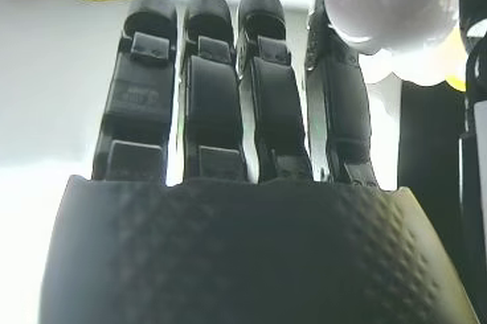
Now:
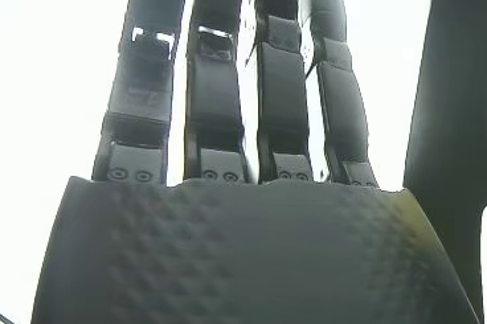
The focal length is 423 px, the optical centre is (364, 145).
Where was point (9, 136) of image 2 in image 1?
out of view
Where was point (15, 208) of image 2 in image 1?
out of view
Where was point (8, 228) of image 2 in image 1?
out of view
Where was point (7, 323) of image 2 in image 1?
out of view
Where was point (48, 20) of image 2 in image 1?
out of view
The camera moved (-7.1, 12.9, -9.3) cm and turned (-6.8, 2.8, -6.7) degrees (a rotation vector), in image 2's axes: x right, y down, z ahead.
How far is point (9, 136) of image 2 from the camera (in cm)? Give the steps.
In image 1: out of view, so can't triangulate
Depth by eye ≈ 32.6 cm
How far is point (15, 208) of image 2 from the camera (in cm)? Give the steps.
In image 1: out of view, so can't triangulate
Depth by eye ≈ 33.6 cm
